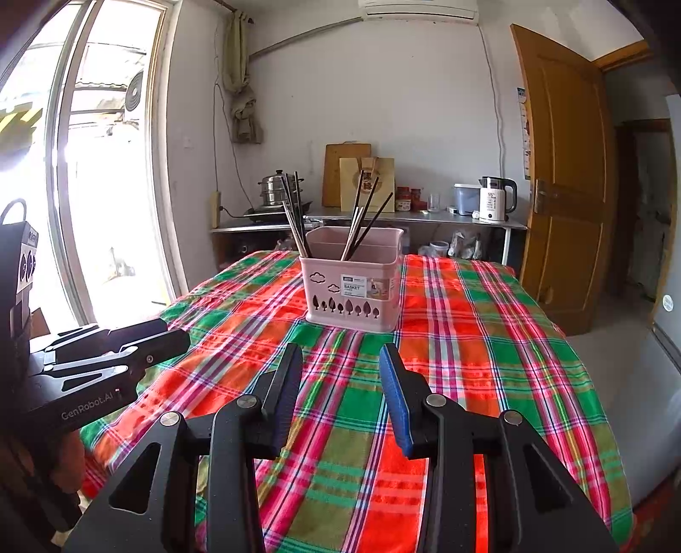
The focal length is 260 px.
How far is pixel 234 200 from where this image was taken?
166.2 cm

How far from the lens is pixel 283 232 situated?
1.525 meters

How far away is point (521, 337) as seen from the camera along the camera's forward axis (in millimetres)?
326

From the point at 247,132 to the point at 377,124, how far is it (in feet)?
3.012

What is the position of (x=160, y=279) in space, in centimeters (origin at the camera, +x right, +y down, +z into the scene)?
(-111.1, -4.0, 136.2)

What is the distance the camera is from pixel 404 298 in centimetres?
48.2

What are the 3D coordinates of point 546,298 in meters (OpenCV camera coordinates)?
(1.252, 0.080, 1.214)

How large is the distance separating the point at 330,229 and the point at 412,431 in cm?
41.4

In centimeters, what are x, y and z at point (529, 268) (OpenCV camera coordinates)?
(105.4, -9.7, 116.9)

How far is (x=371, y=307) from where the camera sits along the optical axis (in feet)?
1.245

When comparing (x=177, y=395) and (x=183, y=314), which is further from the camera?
(x=183, y=314)

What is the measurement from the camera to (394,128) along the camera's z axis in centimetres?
145.7

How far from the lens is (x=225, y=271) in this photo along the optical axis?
0.656 metres

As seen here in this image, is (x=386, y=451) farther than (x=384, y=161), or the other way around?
(x=384, y=161)

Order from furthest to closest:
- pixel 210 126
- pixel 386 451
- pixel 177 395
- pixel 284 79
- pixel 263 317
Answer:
pixel 284 79, pixel 210 126, pixel 263 317, pixel 177 395, pixel 386 451

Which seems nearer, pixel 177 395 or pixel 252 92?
pixel 177 395

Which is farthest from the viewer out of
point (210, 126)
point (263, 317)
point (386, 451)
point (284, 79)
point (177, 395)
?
point (284, 79)

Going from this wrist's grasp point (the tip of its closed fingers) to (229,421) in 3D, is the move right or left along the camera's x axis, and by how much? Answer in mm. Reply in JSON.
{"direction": "left", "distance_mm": 34}

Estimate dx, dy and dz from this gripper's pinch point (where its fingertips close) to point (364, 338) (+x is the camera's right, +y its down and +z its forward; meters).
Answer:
(0.035, 0.039, 0.242)

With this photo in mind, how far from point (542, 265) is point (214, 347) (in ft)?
5.129

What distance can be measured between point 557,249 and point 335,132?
1.580 m

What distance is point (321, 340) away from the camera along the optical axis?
37.7 centimetres

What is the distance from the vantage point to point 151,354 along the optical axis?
0.126 metres

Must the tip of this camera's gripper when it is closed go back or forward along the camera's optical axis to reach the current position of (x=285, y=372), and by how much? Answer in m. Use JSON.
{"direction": "back", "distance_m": 0.033}

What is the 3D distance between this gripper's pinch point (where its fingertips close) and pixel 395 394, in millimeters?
48

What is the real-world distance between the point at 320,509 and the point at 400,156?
1.754 meters

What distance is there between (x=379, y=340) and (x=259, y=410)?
30.8cm
